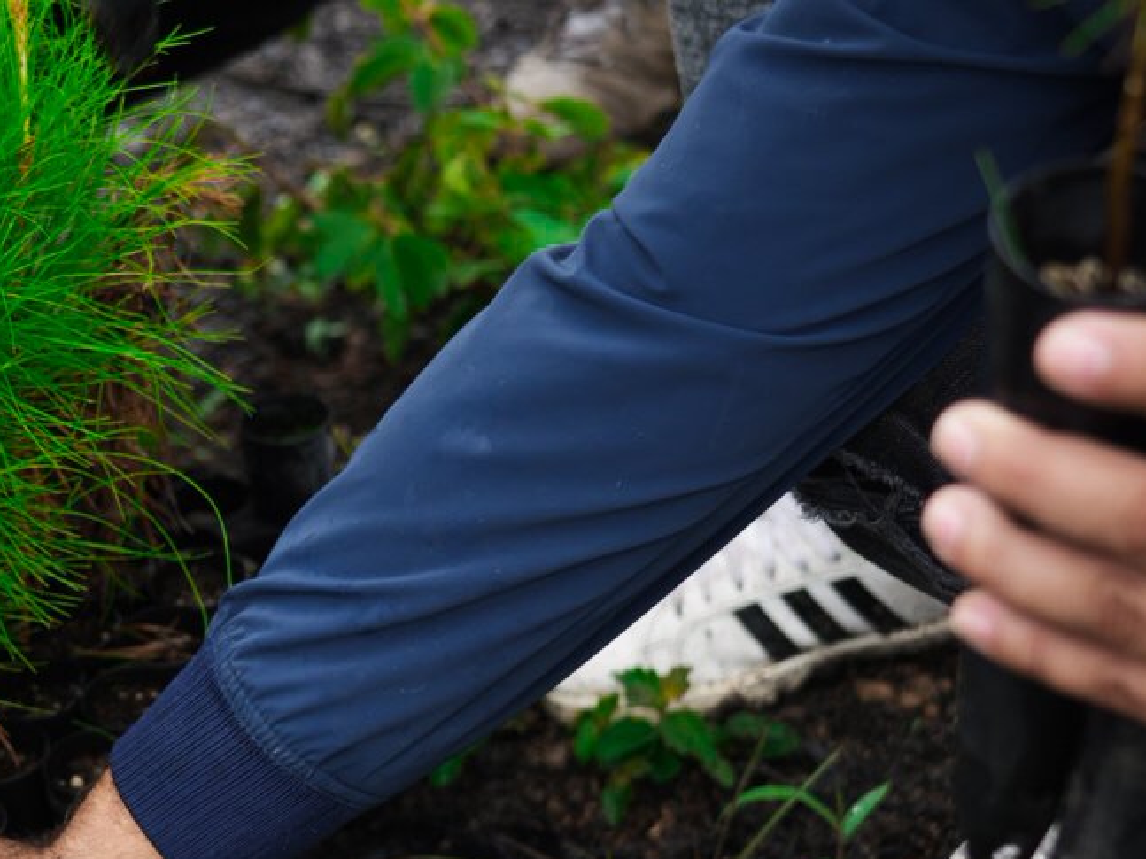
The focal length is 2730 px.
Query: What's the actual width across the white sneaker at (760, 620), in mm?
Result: About 91 millimeters.
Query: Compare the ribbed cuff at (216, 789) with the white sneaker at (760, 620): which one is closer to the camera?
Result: The ribbed cuff.
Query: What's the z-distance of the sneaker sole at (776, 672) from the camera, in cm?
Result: About 150.3 centimeters.
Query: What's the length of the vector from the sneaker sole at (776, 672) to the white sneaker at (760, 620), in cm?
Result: About 3.1 centimeters.
